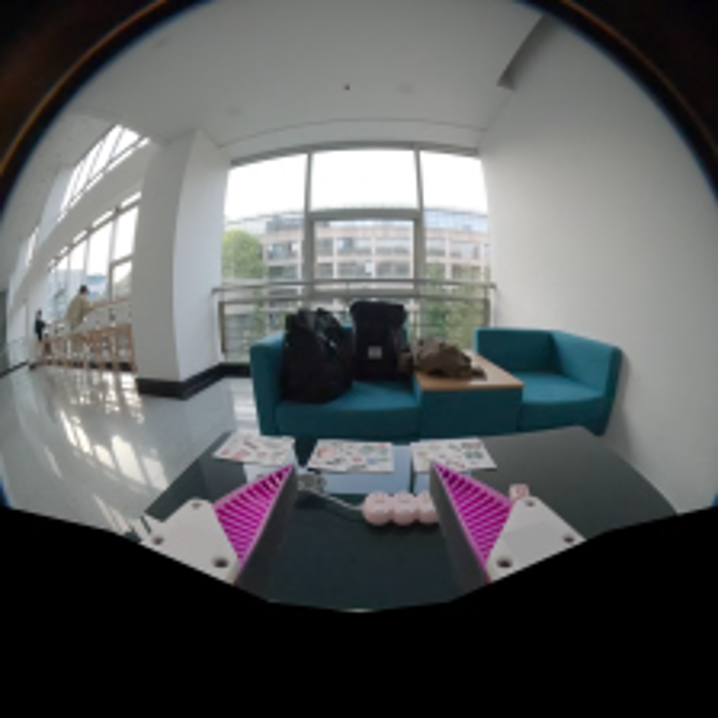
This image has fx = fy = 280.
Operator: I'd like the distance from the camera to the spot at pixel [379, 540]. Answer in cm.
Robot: It's roughly 40.8cm from the lens.
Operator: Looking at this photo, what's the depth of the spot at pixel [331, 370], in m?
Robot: It's 1.176m away.
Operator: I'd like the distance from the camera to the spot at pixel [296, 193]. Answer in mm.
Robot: Close to 3015mm.
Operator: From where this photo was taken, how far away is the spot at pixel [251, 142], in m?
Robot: 2.497m.
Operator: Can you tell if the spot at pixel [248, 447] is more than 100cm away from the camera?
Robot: no
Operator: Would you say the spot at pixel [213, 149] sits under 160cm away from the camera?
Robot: no
